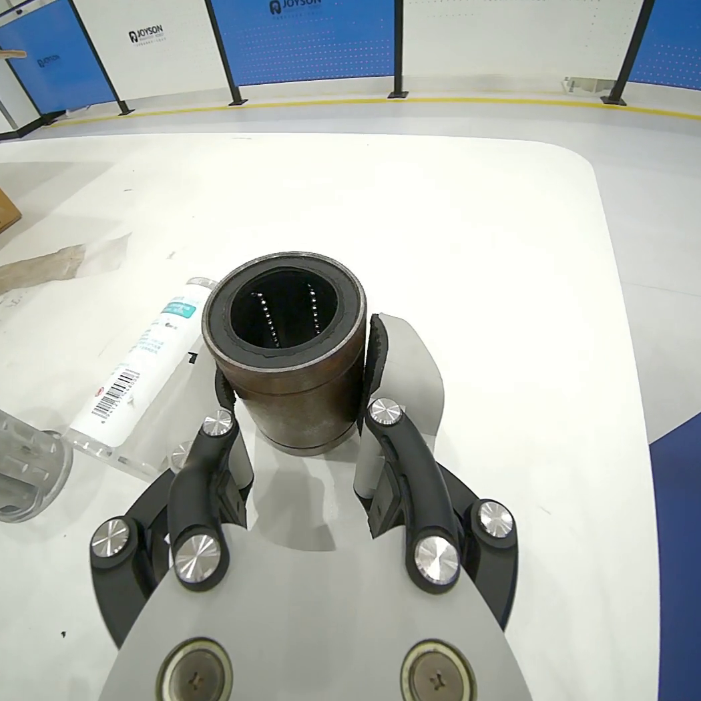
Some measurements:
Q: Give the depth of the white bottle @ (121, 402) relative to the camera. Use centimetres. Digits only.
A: 12.8
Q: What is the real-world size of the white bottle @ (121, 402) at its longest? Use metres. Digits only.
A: 0.090
